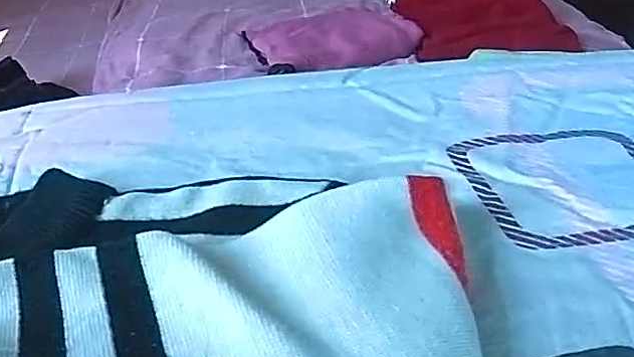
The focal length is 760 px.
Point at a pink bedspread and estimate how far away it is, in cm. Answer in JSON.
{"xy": [187, 9], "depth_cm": 142.0}
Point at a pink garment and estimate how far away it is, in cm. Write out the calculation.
Position in the image: (349, 36)
Edge pixels: (255, 46), (419, 31)
Apparent size = √((419 - 255)² + (46 - 31)²) = 165 px
Actual size ≈ 26.9 cm
Depth = focal length × actual size / apparent size = 760 × 26.9 / 165 = 123.9 cm
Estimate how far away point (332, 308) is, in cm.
28.9
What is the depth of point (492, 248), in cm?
33.6
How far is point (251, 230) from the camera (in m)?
0.347
